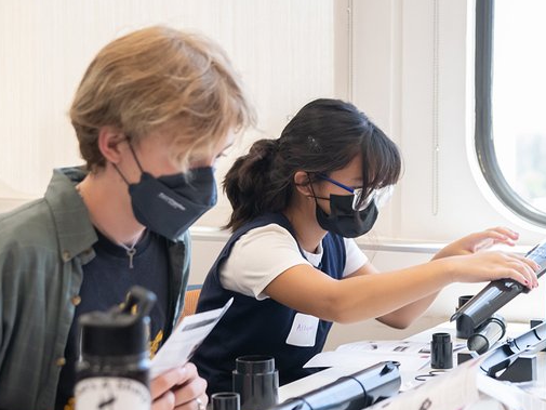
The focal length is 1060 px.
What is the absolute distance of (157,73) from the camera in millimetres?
1566

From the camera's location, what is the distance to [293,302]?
7.04 feet

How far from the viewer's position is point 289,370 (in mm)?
2265

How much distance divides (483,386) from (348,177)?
878mm

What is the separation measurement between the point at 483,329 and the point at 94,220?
86 cm

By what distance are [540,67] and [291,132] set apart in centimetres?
102

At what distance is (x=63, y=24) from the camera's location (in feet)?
11.5

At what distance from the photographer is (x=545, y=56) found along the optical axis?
9.71 feet

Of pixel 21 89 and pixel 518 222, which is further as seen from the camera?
pixel 21 89

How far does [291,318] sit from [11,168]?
1.69 m

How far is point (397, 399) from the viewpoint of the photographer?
1.43m

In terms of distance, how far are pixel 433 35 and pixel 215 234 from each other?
2.93 ft

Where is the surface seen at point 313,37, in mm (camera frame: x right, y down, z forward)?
(117, -488, 3082)

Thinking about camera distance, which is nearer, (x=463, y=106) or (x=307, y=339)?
(x=307, y=339)

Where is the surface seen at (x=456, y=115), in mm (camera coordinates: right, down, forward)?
(511, -250, 2920)

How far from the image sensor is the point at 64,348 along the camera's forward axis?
164 centimetres

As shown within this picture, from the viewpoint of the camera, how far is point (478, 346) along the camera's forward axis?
81.6 inches

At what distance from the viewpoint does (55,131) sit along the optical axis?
11.7 ft

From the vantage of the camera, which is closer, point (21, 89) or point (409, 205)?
point (409, 205)

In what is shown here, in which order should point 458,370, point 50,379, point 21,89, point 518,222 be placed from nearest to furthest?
1. point 458,370
2. point 50,379
3. point 518,222
4. point 21,89

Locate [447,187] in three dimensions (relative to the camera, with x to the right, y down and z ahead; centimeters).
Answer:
(49, -5, 296)

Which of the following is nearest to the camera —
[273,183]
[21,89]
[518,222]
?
[273,183]

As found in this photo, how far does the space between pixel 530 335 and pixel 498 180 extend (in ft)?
3.14
